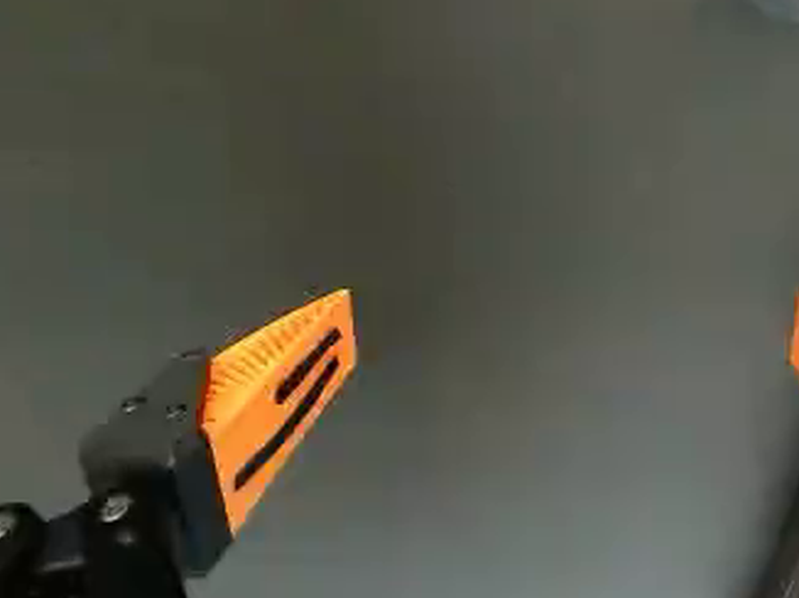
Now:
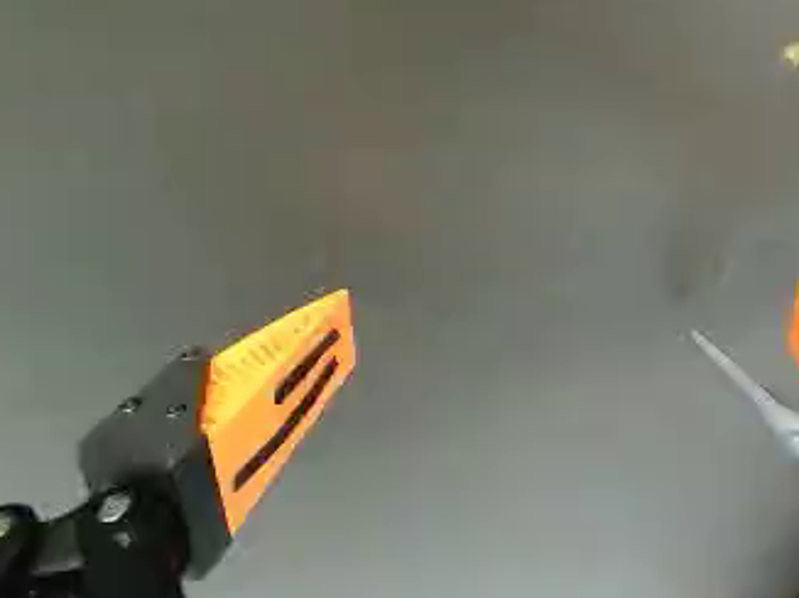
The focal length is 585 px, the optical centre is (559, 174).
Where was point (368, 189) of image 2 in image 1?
[560, 37]
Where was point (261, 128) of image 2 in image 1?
[500, 8]
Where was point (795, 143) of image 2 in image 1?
out of view
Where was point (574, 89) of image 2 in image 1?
out of view
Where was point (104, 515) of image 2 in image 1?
on the gripper
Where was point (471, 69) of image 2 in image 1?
out of view
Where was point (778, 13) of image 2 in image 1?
out of view
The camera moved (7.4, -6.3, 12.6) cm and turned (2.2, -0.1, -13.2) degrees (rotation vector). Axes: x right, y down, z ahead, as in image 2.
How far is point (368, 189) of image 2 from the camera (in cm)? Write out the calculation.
In image 1: (560, 37)
Lens distortion: small
Without the rotation = (560, 37) rotated by (-2.2, 0.1, 13.2) degrees = (589, 64)
Parallax in x = 589 - 368 = 221 px
Pixels from centre = 589 - 559 = 30 px
Depth = (focal length * move right - pixels from centre * move ahead) / parallax = (585 * 7.4 - 30 * 12.6) / 221 = (4329 - 378) / 221 = 3951 / 221 = 17.9 cm
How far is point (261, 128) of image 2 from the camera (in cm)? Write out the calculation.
In image 1: (500, 8)
Lens distortion: small
Without the rotation = (500, 8) rotated by (-2.2, 0.1, 13.2) degrees = (538, 23)
Parallax in x = 538 - 261 = 277 px
Pixels from centre = 538 - 559 = -21 px
Depth = (focal length * move right - pixels from centre * move ahead) / parallax = (585 * 7.4 - (-21) * 12.6) / 277 = (4329 - (-264.6)) / 277 = 4593.6 / 277 = 16.6 cm
